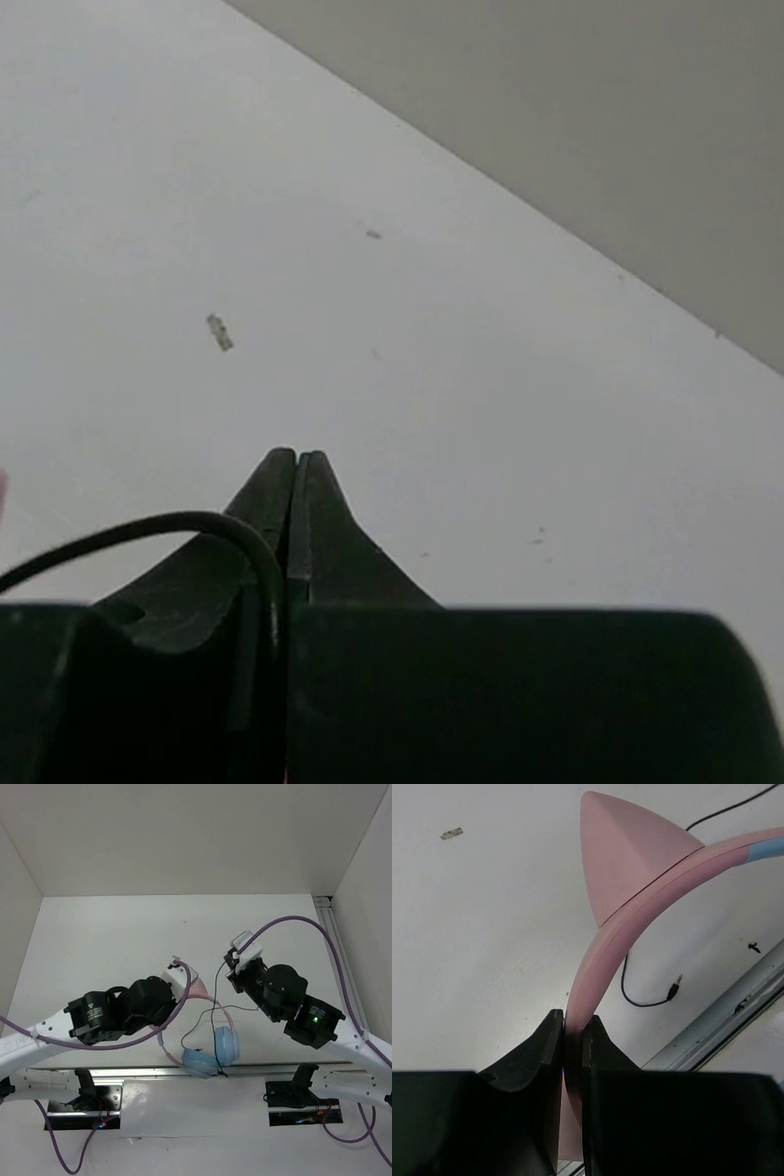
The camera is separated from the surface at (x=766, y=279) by 26.4 in.
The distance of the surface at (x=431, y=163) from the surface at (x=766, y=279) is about 11.7 in.
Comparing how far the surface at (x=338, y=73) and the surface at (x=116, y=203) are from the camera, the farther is the surface at (x=338, y=73).
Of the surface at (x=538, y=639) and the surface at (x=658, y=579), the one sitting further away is the surface at (x=658, y=579).
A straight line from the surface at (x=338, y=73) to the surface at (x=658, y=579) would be 20.5 in long.
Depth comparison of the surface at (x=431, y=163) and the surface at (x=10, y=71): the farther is the surface at (x=431, y=163).
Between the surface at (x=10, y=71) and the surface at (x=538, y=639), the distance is 28.0 in.
